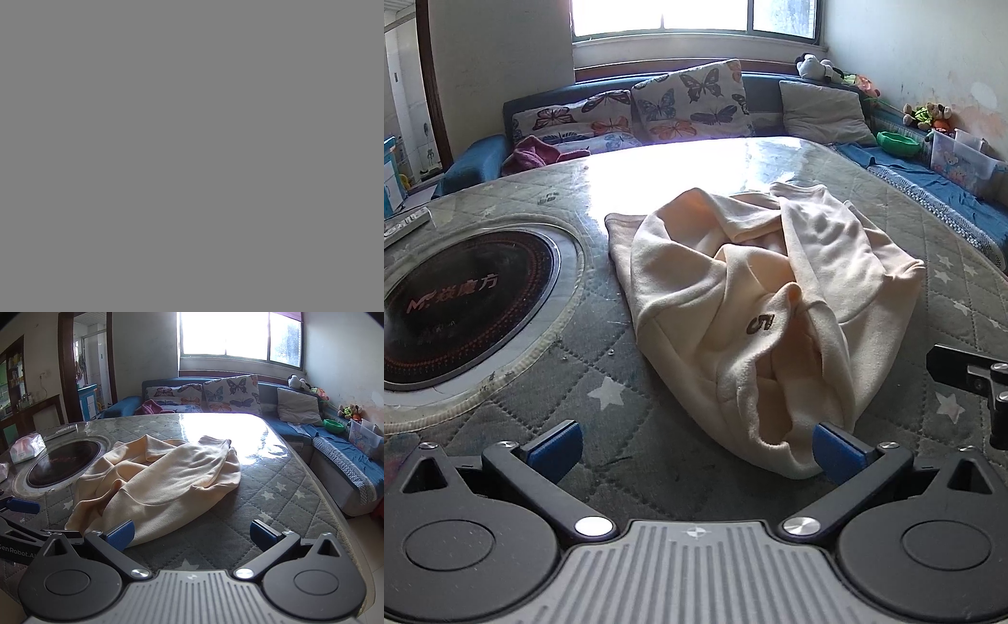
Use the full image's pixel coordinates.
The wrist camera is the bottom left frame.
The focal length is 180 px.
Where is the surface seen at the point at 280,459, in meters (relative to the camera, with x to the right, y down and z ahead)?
(0.206, -0.044, 0.381)

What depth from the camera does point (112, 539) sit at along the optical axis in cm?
9.5

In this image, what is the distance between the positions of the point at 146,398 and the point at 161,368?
447 mm

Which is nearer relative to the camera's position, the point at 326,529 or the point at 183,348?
the point at 326,529

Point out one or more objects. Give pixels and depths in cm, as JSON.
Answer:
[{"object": "sweatshirt", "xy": [163, 480], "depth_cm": 30.1}]

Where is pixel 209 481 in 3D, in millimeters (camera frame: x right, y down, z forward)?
(30, 5, 301)

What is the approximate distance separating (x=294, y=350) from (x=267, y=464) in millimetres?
3169

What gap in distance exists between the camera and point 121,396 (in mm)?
1928

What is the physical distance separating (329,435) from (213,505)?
1.834m

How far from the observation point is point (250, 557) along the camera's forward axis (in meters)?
0.203

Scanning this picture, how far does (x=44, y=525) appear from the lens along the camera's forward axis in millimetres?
221

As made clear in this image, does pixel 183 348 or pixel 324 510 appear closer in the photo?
pixel 324 510

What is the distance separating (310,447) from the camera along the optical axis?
141.6 centimetres

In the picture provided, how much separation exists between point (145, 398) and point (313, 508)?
1913 mm

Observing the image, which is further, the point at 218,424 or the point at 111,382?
the point at 111,382

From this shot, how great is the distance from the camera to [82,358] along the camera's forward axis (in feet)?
8.649

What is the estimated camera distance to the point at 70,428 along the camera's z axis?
0.576 metres

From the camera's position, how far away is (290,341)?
6.575 ft
